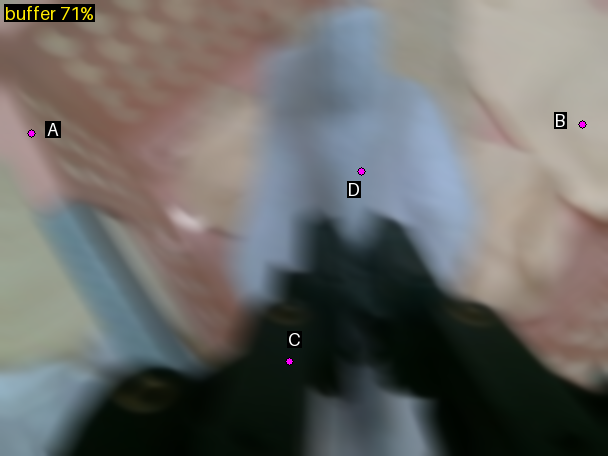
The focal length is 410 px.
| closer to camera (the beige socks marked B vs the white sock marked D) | the white sock |
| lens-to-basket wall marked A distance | 0.126 m |
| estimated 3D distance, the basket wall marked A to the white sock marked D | 0.102 m |
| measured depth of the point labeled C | 0.061 m |
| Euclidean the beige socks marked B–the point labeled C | 0.203 m |
